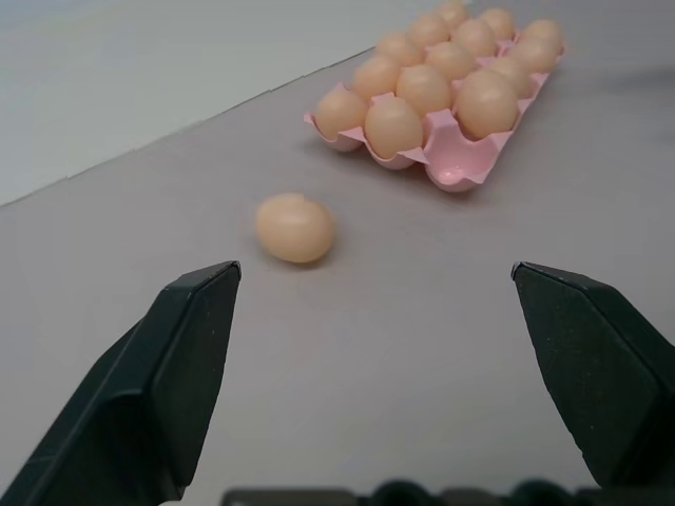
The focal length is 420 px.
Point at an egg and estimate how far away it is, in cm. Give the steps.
Pixel: (394, 131)
Edges: (366, 137), (418, 115)
Size in the image = √((418 - 366)² + (137 - 115)²) = 56 px
Physical size ≈ 3.7 cm
Distance from the camera = focal length · physical size / size in the image = 420 · 3.7 / 56 = 27.8 cm
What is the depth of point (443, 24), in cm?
35.9
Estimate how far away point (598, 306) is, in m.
0.073
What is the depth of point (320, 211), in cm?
23.3
